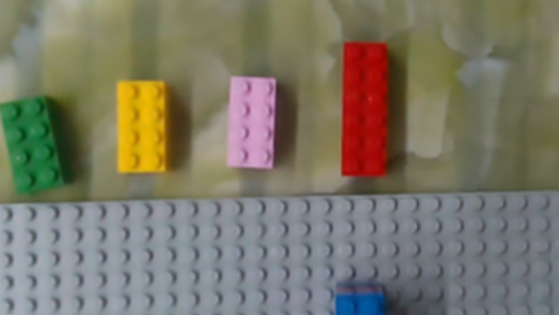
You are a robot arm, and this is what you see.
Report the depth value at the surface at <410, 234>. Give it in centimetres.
28.7 centimetres
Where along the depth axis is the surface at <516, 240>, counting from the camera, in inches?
11.2 inches
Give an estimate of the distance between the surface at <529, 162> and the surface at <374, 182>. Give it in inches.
2.2 inches
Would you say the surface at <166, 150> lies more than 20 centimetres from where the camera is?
Yes
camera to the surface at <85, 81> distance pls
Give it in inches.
11.7 inches
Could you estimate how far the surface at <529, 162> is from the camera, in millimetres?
287 millimetres
